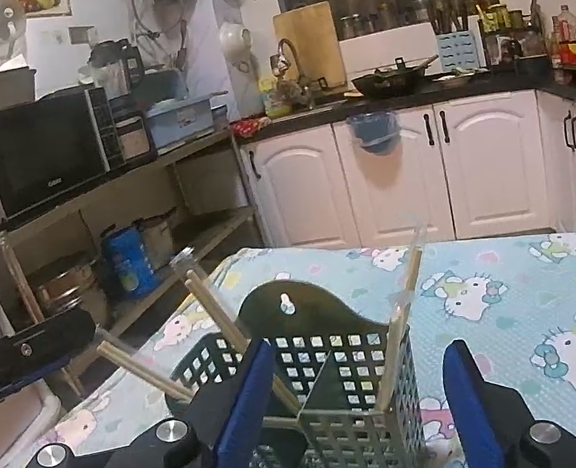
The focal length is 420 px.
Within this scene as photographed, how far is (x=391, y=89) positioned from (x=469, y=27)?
0.691 m

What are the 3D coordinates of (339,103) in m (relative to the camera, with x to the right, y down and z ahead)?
(0.221, -0.591, 1.843)

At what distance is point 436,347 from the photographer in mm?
418

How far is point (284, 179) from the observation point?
6.036ft

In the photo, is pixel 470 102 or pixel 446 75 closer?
pixel 470 102

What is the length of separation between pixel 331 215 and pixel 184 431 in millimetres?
1777

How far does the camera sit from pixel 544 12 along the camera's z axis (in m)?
1.593

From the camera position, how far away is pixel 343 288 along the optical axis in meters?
0.610

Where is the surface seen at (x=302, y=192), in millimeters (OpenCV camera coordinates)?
(61, -181, 1836)

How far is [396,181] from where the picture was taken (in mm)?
1678

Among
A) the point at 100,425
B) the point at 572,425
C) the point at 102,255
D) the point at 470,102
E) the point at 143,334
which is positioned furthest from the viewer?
the point at 470,102

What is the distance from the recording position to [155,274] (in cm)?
133.0

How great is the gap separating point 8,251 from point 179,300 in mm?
773

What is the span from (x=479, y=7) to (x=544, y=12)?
34.0 centimetres

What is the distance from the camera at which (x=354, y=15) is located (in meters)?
2.041

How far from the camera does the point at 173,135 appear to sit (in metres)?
1.539

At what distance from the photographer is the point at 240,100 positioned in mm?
2098

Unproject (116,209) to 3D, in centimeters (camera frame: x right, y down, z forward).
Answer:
(-70.8, -10.2, 163.6)

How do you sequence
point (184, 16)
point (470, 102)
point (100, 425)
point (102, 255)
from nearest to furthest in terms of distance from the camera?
point (100, 425), point (102, 255), point (470, 102), point (184, 16)

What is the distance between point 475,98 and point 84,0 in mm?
1685

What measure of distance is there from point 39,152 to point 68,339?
96.7 centimetres

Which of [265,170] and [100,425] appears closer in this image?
[100,425]
